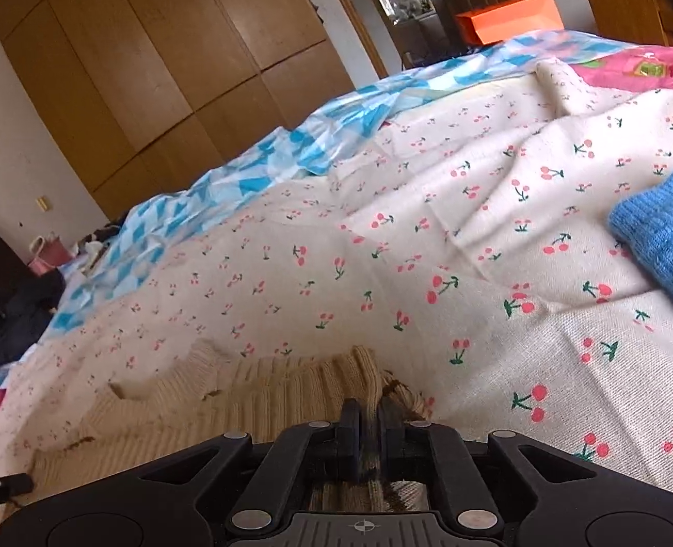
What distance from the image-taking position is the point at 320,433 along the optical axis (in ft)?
0.291

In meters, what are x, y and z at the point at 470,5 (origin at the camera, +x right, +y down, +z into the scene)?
(0.892, -1.943, 2.132)

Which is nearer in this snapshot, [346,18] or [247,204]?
[247,204]

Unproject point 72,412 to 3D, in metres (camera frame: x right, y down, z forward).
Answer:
(-0.294, 0.141, 0.329)

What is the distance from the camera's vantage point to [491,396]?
137 mm

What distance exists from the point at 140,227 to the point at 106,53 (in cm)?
152.3

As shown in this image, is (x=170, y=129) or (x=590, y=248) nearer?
(x=590, y=248)

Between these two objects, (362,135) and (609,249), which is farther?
(362,135)

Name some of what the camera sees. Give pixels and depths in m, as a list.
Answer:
- orange box (512, 17): 0.751 m
- sweater (241, 396): 0.188 m

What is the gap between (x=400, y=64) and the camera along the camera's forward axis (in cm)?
331.9

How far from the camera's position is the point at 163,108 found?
1.878 m

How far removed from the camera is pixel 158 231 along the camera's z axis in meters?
0.757

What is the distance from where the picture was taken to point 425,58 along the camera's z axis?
164.87 inches

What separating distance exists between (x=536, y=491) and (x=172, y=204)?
3.149 feet

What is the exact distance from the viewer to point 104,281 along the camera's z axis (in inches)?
27.55

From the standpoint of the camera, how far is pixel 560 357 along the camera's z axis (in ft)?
0.397

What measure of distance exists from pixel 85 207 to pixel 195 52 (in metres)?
1.102

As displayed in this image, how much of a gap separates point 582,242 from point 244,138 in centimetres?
212.9
